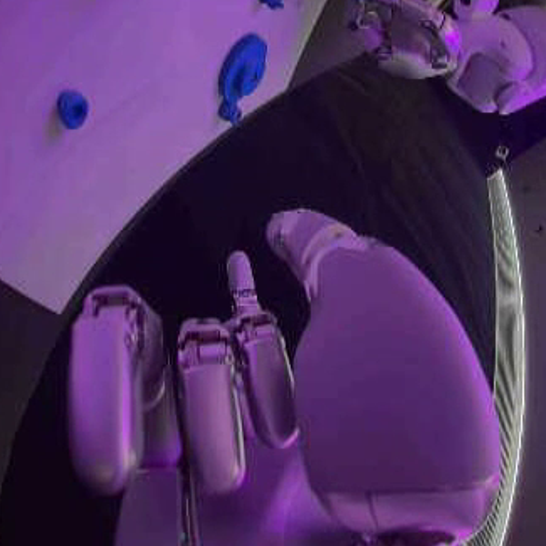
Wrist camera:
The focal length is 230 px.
true distance the point at (257, 74) to the point at (130, 136): 0.132 m
the point at (130, 136) z distance from camera: 0.138 m
the point at (195, 56) distance from lens: 0.140 m
the point at (150, 155) depth: 0.174 m
the point at (204, 84) camera depth: 0.173 m
farther of the point at (462, 227) and the point at (224, 153): the point at (462, 227)
the point at (224, 153) distance from the point at (195, 56): 0.143 m
lens-to-point at (257, 74) distance: 0.200 m
